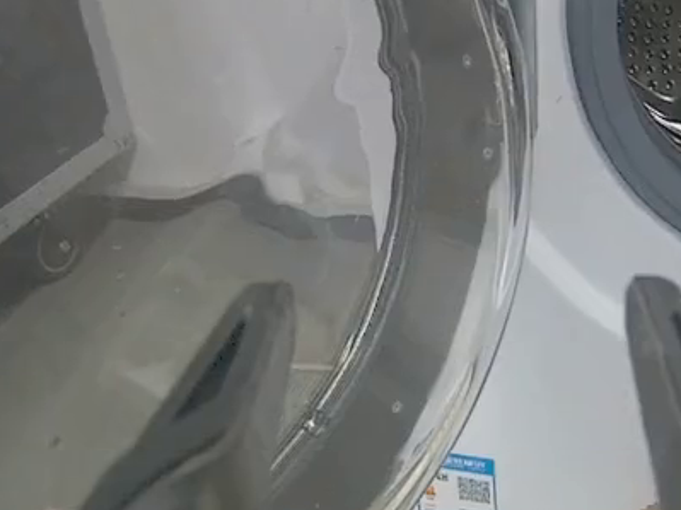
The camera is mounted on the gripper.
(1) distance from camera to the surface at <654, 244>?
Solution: about 0.511 m
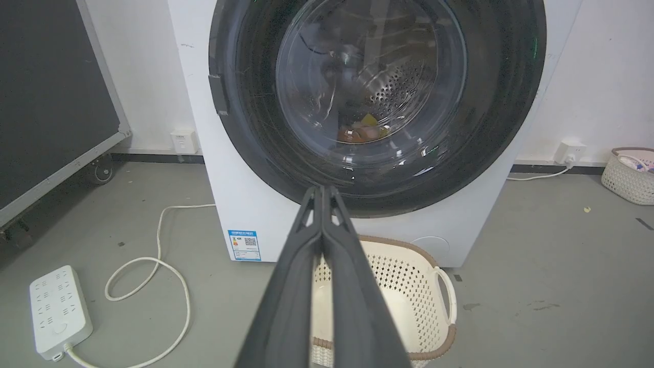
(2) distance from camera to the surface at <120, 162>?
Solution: about 1.169 m
